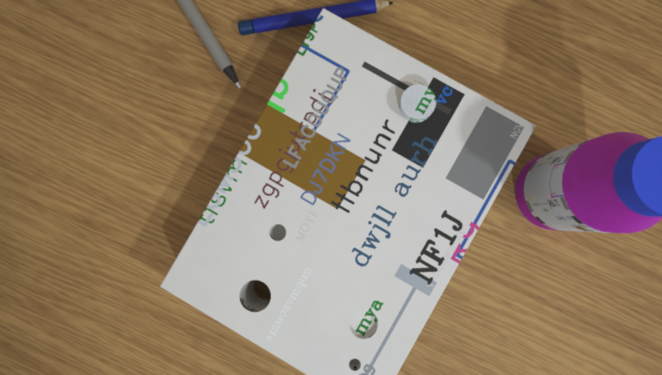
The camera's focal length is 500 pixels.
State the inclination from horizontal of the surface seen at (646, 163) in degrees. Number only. 0
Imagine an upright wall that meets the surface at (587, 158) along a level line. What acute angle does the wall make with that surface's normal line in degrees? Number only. 67
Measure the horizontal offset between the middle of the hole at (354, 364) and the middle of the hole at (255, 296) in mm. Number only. 60
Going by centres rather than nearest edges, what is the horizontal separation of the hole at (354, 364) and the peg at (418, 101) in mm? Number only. 133
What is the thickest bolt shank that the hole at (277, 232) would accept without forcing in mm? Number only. 9
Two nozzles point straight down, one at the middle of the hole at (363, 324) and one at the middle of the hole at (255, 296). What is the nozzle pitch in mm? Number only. 56
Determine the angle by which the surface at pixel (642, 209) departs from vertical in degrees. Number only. 1
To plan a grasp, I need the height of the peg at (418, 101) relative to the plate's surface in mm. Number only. 9
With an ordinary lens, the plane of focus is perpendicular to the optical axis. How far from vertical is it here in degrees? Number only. 86
